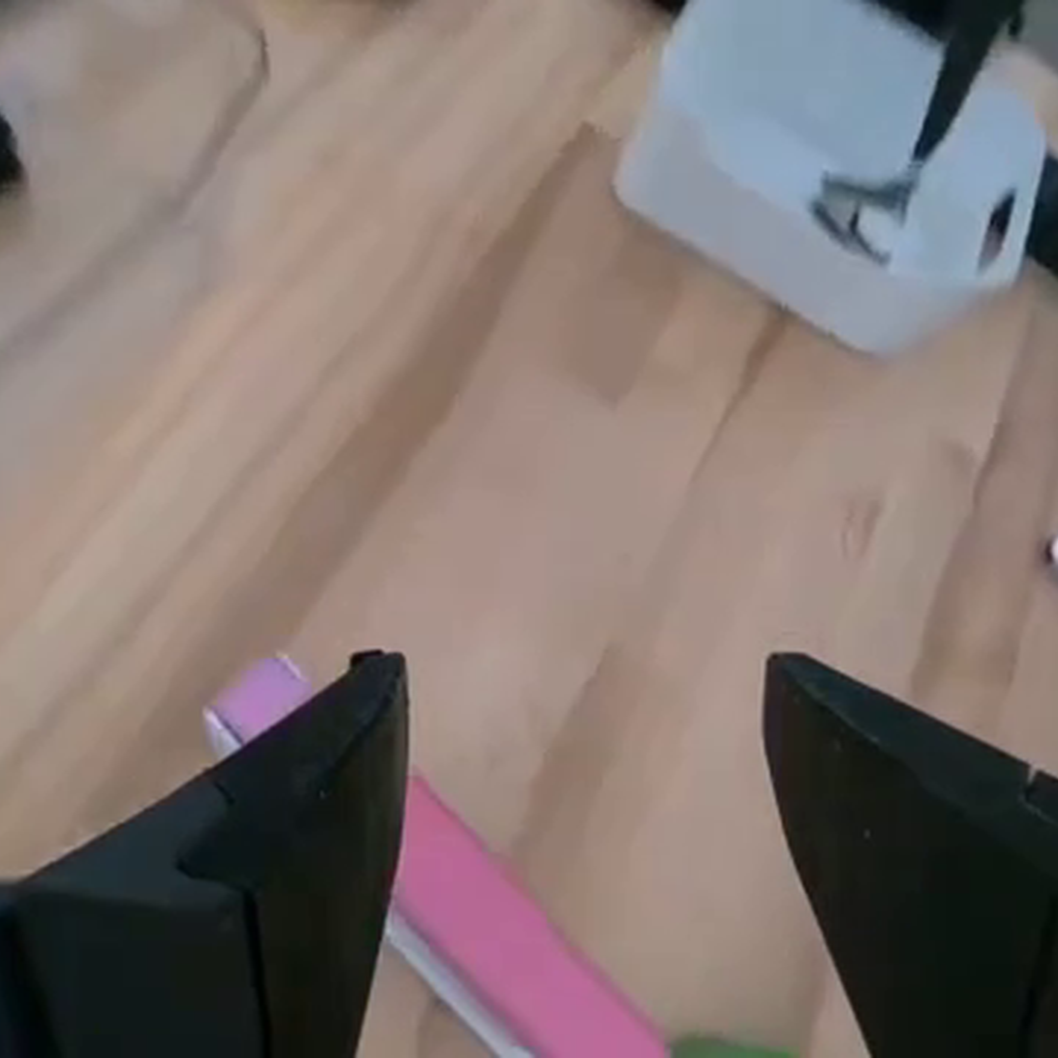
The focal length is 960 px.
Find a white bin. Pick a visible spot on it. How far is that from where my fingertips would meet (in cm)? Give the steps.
Where the fingertips would meet: pixel (595, 705), depth: about 11.0 cm
White bin: pixel (789, 92), depth: about 52.3 cm
Ahead = object depth - fingertip depth = 52.3 - 11.0 = 41.3 cm
Right of the fingertips: about 14.6 cm
Down from the fingertips: about -26.6 cm
Distance = sqrt(ahead^2 + right^2 + down^2) = sqrt(41.3^2 + 14.6^2 + (-26.6)^2) = 51.2 cm
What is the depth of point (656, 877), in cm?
37.2
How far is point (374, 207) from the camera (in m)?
0.45
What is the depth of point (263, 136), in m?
0.45
